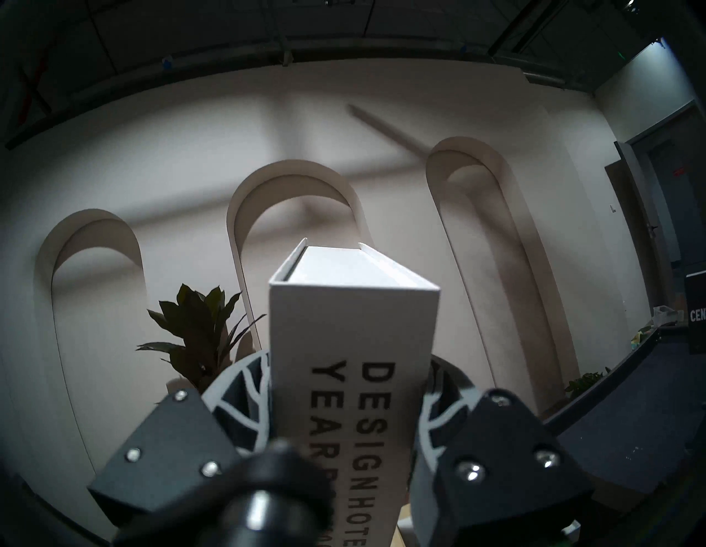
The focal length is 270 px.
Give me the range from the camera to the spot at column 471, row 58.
Estimated at 2.15 meters.
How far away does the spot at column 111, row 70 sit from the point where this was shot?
2.49 meters, roughly.
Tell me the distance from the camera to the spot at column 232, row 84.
About 1.63 meters.
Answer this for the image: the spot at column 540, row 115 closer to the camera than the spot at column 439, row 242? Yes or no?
no
